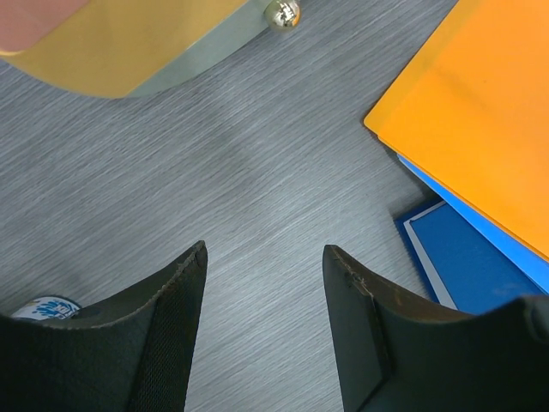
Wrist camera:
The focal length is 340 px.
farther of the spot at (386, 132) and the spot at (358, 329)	The spot at (386, 132).
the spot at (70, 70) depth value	12.0 cm.
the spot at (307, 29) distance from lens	26.7 cm.
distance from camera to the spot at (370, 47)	27.3 cm.
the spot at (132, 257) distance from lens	29.0 cm.
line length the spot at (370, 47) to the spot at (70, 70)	23.0 cm.
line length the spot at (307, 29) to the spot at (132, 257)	23.9 cm.
